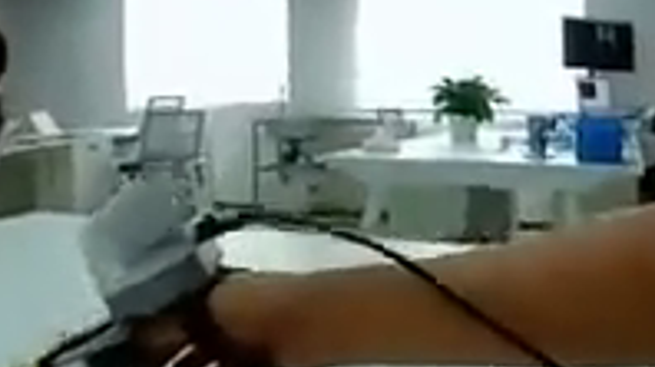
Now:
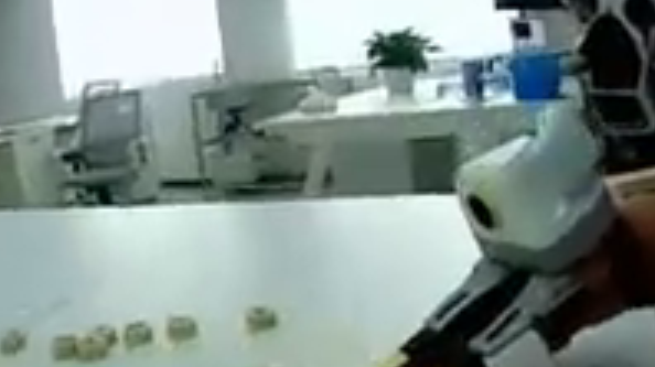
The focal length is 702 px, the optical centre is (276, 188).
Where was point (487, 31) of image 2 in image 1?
[554, 88]
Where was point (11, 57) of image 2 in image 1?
[78, 63]
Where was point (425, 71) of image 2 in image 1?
[490, 121]
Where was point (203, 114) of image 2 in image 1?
[263, 140]
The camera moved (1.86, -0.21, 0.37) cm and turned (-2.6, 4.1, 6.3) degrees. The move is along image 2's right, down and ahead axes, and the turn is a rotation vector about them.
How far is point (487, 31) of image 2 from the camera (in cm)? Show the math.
Same point in image 1: (554, 88)
Lens distortion: too large to triangulate
Depth ≈ 455.6 cm
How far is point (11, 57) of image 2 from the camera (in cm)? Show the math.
Same point in image 1: (78, 63)
Lens distortion: too large to triangulate
Depth ≈ 596.0 cm
